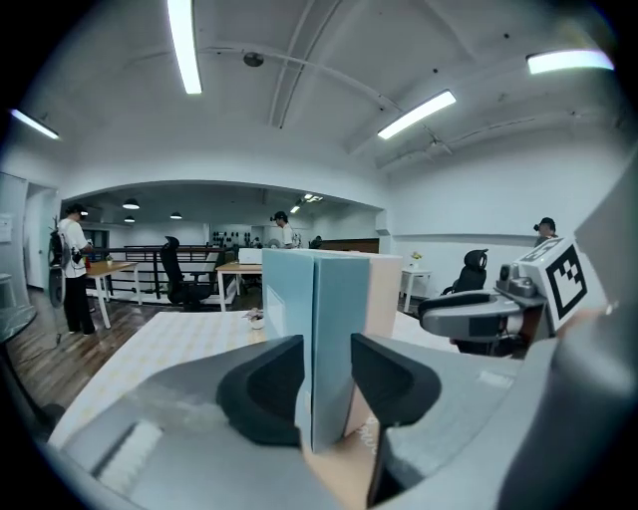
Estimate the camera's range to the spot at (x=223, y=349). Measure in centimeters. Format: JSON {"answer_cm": 38}
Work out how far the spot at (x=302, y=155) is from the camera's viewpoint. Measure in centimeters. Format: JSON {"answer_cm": 250}
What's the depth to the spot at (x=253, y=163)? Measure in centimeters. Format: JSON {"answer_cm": 218}
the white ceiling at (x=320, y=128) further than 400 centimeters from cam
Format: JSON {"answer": false}
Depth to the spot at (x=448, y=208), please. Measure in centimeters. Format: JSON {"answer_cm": 219}
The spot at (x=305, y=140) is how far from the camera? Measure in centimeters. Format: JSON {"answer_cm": 247}
